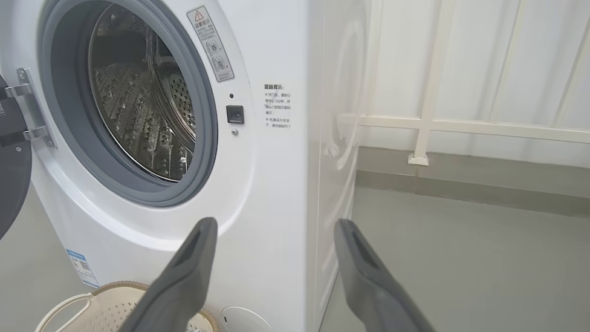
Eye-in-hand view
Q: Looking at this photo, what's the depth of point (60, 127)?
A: 48.7 cm
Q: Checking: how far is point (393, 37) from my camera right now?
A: 116.4 cm
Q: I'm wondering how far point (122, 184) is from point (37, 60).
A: 23.2 cm
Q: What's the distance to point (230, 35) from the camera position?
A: 33.0 cm
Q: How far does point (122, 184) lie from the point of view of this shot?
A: 49.6 cm
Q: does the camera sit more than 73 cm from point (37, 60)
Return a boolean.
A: False
